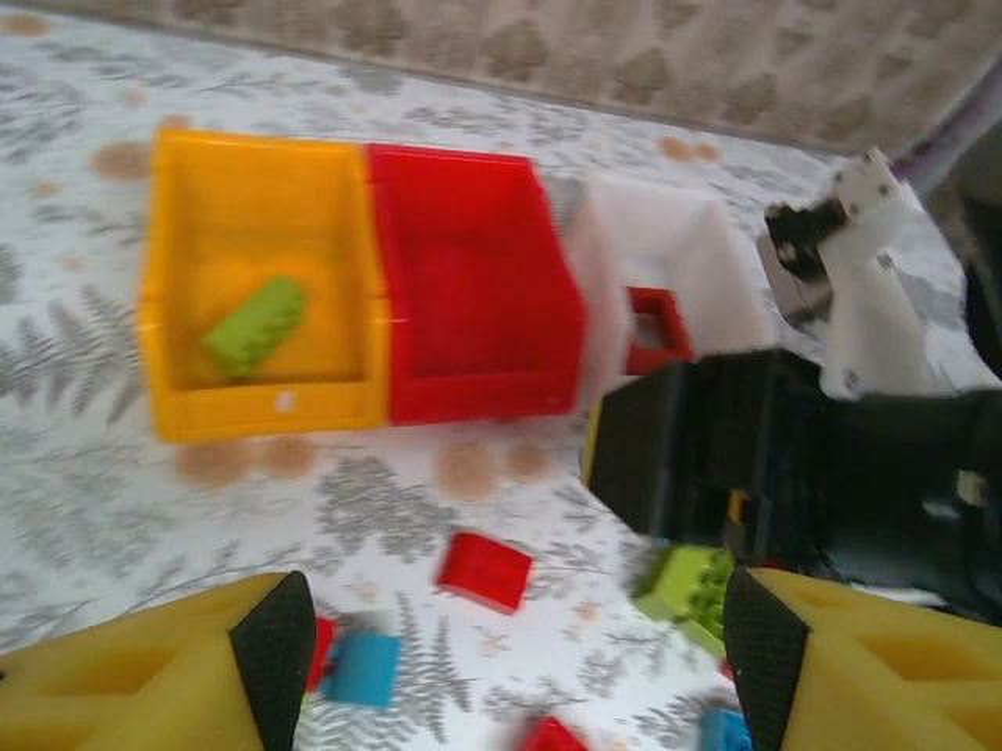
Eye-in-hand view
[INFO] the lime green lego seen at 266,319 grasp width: 3.0 cm
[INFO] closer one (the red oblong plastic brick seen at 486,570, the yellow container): the red oblong plastic brick
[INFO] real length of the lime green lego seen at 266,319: 6.6 cm
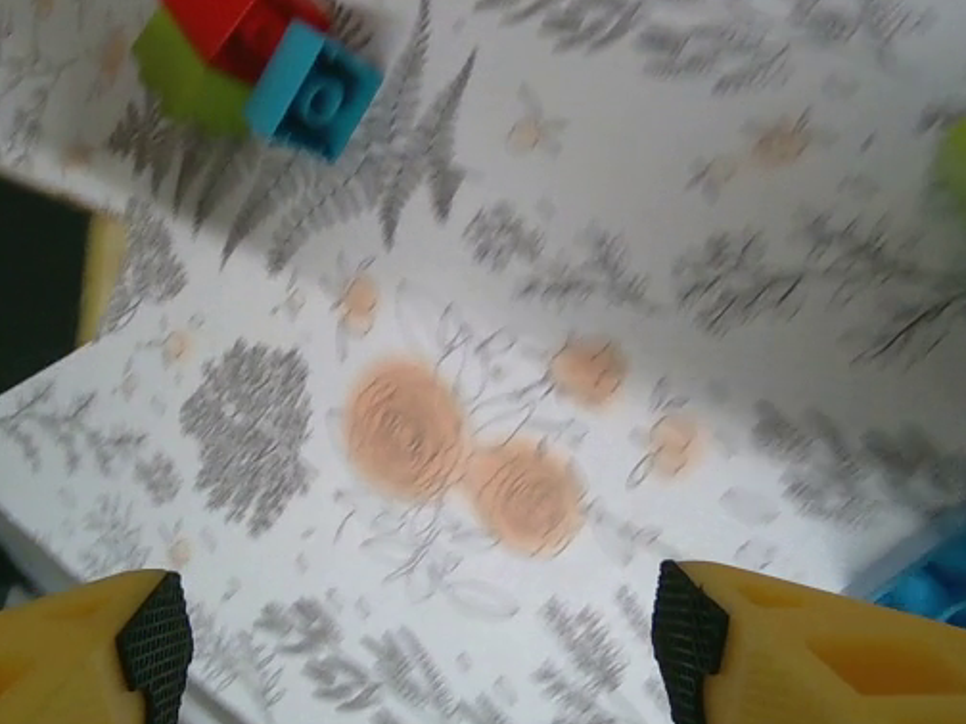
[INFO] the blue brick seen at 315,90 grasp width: 3.2 cm
